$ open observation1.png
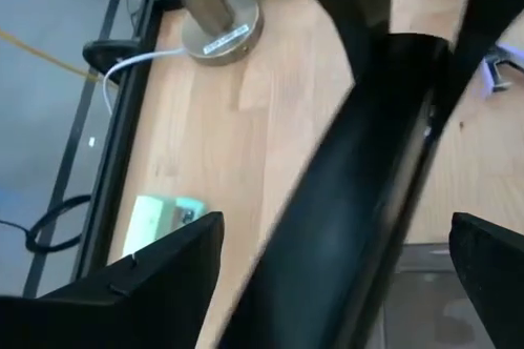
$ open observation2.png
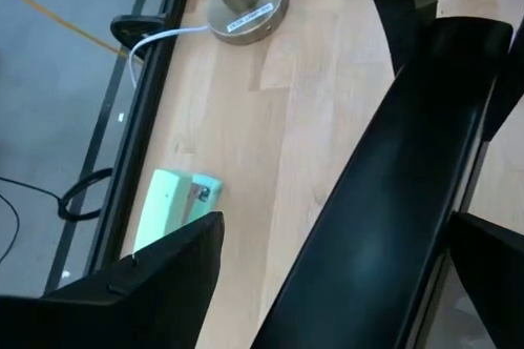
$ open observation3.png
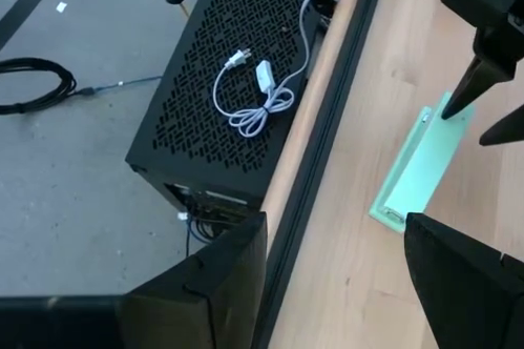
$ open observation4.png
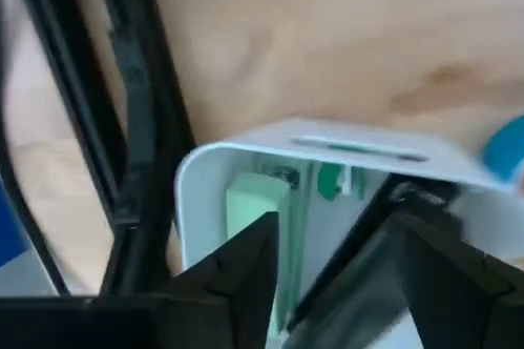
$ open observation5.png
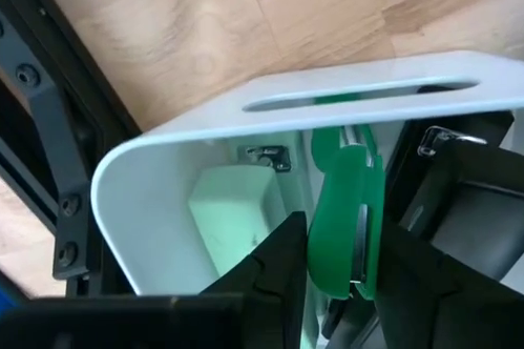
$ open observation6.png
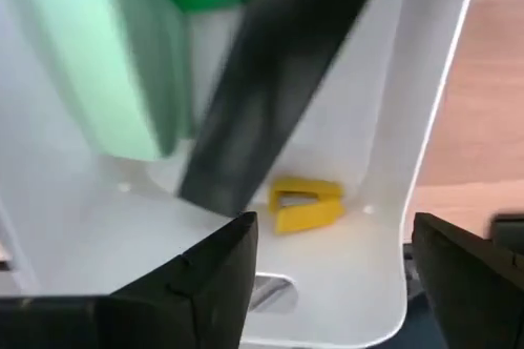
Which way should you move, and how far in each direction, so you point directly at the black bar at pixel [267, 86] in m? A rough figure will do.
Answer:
left by 0.02 meters; up by 0.04 meters
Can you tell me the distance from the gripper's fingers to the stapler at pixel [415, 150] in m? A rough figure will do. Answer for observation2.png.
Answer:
about 0.03 meters
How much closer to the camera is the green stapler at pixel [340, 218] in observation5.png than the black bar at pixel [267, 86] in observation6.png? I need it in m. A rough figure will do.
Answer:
0.03 meters
